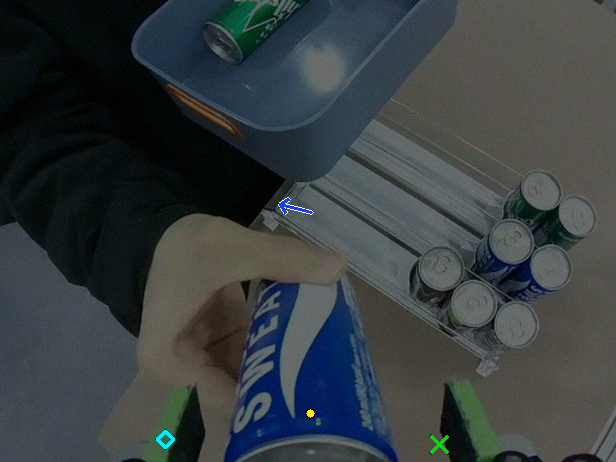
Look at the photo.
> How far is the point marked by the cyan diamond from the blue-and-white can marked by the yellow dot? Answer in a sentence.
The direct distance between the point marked by the cyan diamond and the blue-and-white can marked by the yellow dot works out to 0.040 m.
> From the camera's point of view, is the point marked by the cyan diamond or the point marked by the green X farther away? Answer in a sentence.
Between the point marked by the cyan diamond and the point marked by the green X, the one that lies farther from the camera is the point marked by the green X.
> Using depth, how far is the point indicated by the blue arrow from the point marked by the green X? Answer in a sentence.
The point indicated by the blue arrow and the point marked by the green X are 0.405 m apart.
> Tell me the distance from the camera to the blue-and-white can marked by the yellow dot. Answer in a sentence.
Looking through the camera, the blue-and-white can marked by the yellow dot is about 0.112 m away.
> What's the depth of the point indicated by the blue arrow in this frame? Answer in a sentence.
The depth of the point indicated by the blue arrow is 0.662 m.
